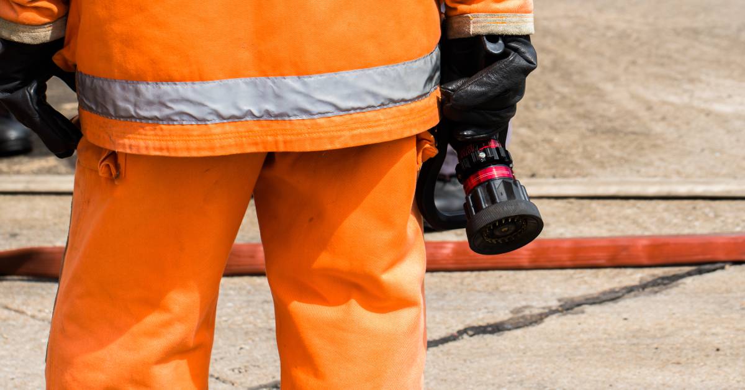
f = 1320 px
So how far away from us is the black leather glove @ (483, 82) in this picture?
1.77 metres.
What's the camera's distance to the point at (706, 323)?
2.64 metres.
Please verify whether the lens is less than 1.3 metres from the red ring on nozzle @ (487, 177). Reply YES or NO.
NO.
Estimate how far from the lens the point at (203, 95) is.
1.63 metres.
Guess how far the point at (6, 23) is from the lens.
1.70 metres.
